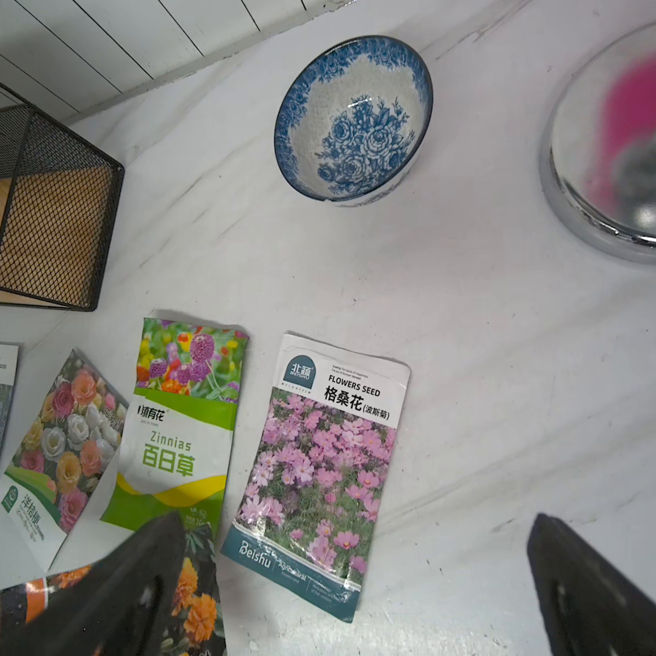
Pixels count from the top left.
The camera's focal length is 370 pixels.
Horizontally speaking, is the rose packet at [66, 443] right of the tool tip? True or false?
False.

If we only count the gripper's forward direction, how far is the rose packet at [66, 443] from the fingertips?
Roughly 23.0 cm ahead of the tips.

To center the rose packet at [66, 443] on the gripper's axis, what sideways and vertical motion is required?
Move 31.0 cm left and 18.5 cm down.

